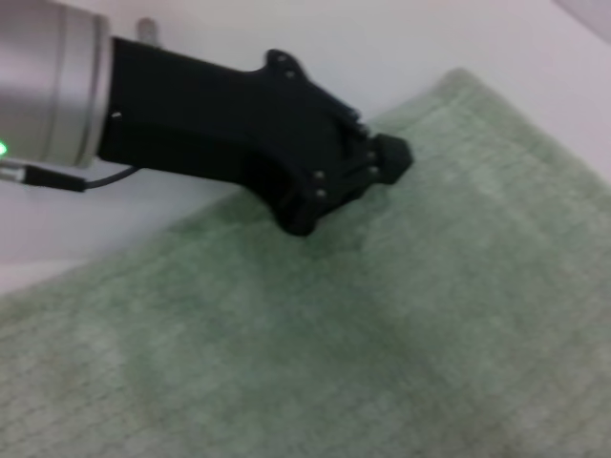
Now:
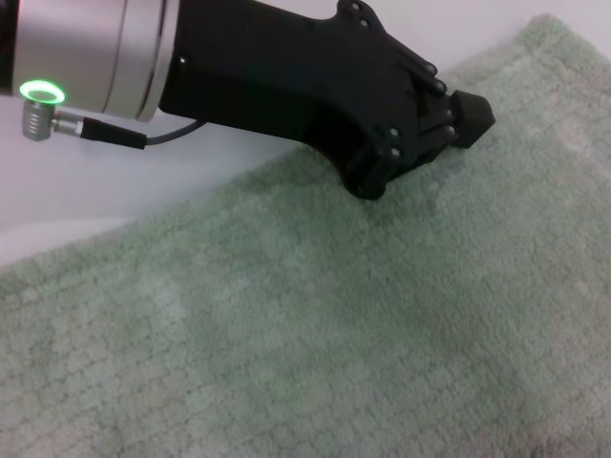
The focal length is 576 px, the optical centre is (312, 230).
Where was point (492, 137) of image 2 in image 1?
[413, 183]
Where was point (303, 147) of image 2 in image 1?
[238, 193]
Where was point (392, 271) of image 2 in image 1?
[323, 311]
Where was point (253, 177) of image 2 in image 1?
[190, 224]
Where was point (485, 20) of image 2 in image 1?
[407, 73]
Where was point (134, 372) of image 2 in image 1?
[71, 420]
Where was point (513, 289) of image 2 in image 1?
[433, 325]
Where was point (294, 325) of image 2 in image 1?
[230, 368]
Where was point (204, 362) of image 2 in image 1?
[141, 407]
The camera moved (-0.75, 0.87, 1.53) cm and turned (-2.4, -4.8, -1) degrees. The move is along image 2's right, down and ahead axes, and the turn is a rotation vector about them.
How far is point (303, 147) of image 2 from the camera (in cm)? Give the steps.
Match in image 1: (238, 193)
Lens distortion: small
With the camera's turn undone = (238, 193) rotated by (2.4, 4.8, 1) degrees = (287, 168)
Parallax in y = 168 - 147 = 21 px
Pixels from centre = 168 - 230 = -62 px
Depth = (focal length · move down - pixels from centre · move ahead) / parallax = (576 · 0.87 - (-62) · 1.53) / 21 = (501.12 - (-94.86)) / 21 = 595.98 / 21 = 28.4 cm
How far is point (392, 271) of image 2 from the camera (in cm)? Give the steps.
Match in image 1: (323, 311)
Lens distortion: small
With the camera's turn undone = (323, 311) rotated by (2.4, 4.8, 1) degrees = (370, 287)
Parallax in x = 370 - 392 = -22 px
Pixels from centre = 370 - 312 = 58 px
Depth = (focal length · move right - pixels from centre · move ahead) / parallax = (576 · (-0.75) - 58 · 1.53) / (-22) = (-432 - 88.74) / (-22) = -520.74 / (-22) = 23.7 cm
